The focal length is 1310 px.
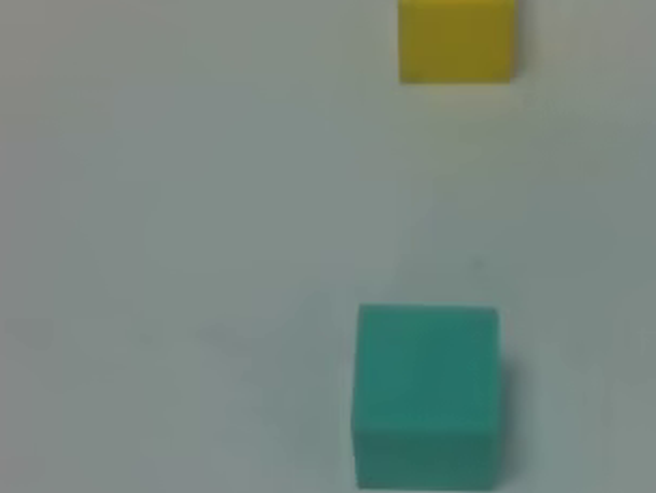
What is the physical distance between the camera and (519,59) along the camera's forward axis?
18.84 inches

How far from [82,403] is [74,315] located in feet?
0.11

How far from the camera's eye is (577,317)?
410 millimetres

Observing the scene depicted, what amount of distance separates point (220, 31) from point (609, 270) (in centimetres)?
17.5

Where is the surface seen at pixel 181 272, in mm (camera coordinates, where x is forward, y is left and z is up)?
(429, 48, -8)

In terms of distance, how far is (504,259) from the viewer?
1.393 ft

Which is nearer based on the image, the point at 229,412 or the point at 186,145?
the point at 229,412

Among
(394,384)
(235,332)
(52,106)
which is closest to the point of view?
(394,384)

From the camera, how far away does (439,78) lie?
47.2 centimetres

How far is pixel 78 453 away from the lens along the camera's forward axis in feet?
1.28

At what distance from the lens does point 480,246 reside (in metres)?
0.43

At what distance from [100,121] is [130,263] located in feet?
0.21

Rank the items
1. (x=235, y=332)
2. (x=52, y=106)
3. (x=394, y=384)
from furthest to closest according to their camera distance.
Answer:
(x=52, y=106) → (x=235, y=332) → (x=394, y=384)

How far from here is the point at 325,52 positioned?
486 millimetres

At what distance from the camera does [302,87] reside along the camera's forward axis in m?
0.48

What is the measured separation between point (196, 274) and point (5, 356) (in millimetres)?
64

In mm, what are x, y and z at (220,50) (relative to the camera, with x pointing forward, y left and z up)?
(490, 40, 72)

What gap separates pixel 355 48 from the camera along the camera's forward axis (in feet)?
1.60

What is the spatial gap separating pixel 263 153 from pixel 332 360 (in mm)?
89

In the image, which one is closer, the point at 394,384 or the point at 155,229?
the point at 394,384

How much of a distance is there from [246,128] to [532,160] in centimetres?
10.1

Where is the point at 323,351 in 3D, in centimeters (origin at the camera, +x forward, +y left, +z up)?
(40.7, 0.1, -3.3)
